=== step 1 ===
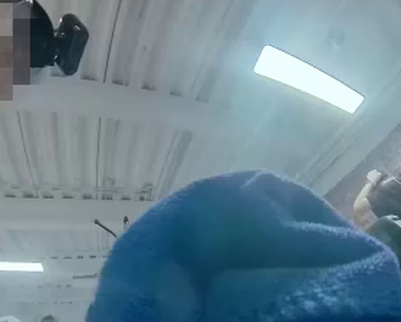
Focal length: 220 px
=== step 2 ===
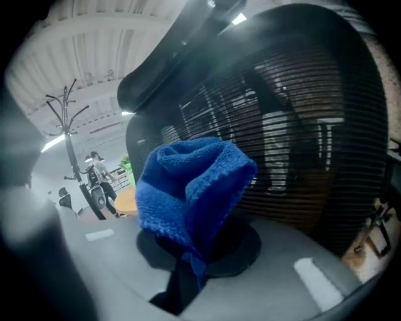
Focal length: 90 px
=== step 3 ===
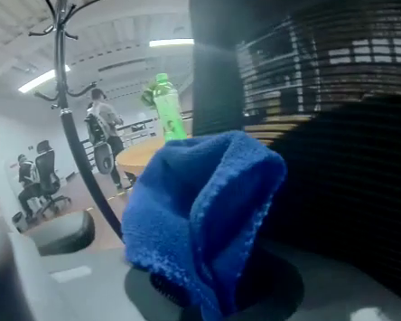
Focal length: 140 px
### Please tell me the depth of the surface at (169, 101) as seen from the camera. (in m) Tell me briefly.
Its depth is about 0.35 m.

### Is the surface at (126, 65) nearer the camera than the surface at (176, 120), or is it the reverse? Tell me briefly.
It looks like the surface at (176, 120) is nearer.

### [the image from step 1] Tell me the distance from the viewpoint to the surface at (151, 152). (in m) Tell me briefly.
2.45 m or so.

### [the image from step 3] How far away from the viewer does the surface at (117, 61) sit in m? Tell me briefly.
I'd estimate 3.13 m.

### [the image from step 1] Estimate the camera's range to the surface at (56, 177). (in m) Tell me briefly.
It's roughly 2.32 m from the lens.

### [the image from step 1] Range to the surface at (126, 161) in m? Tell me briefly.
2.44 m.

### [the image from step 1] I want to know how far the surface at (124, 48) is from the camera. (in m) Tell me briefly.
Close to 1.62 m.

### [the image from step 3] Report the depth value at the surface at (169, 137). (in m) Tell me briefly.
Close to 0.37 m.

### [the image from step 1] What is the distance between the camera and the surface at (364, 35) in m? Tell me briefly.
Around 1.79 m.

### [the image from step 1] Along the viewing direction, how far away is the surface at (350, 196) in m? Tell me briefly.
2.38 m.

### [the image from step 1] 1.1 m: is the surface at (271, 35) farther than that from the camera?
yes

